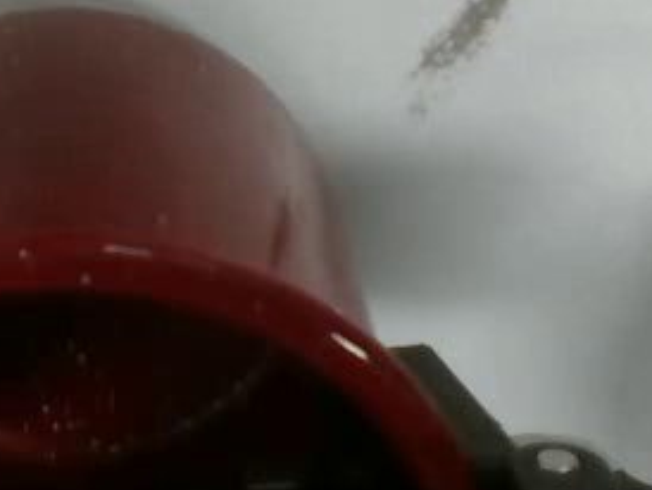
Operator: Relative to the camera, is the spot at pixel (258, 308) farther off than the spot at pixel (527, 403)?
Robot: No.
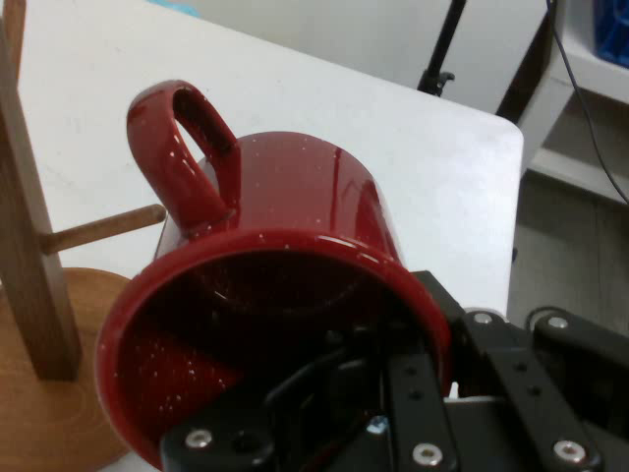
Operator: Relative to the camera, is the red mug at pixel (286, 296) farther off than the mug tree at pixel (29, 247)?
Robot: No.
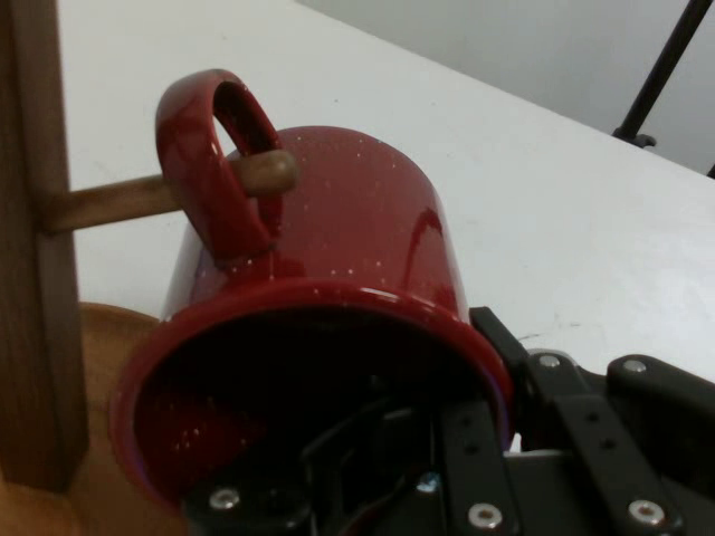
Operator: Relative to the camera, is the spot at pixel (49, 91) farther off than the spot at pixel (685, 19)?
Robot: No.
